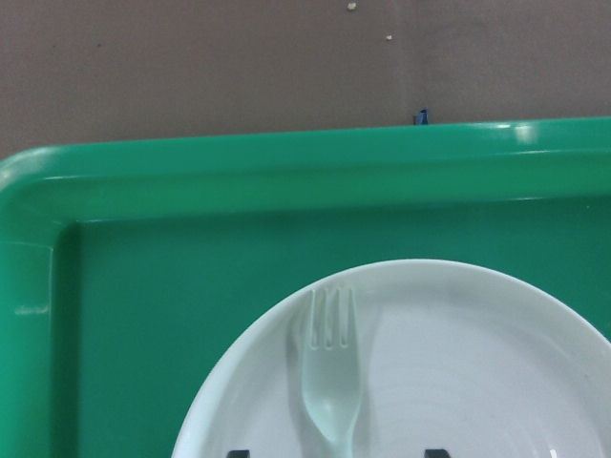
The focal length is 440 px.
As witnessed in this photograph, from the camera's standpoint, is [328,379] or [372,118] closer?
[328,379]

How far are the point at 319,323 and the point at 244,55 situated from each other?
126 millimetres

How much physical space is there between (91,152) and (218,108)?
6.3 cm

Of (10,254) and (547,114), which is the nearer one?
(10,254)

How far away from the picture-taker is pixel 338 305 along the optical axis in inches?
6.79

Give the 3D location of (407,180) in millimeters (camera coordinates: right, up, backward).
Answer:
(40, 20, -173)

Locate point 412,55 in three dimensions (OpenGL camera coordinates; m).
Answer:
(0.050, 0.081, -0.204)

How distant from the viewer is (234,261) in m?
0.187

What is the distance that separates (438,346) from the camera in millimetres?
179

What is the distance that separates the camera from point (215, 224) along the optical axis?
0.188 meters

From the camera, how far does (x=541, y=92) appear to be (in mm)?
202

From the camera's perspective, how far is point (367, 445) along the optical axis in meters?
0.172

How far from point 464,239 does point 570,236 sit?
0.046 m

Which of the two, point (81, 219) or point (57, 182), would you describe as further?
point (81, 219)

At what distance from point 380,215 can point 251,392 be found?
8.9 cm

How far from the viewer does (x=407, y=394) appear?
0.176 meters

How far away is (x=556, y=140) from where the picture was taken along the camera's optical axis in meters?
0.163

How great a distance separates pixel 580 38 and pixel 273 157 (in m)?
0.161

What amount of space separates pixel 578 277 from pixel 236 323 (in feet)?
0.476

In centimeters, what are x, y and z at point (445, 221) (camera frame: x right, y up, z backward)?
(6.0, 0.4, -19.0)

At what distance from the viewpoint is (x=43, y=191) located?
165mm
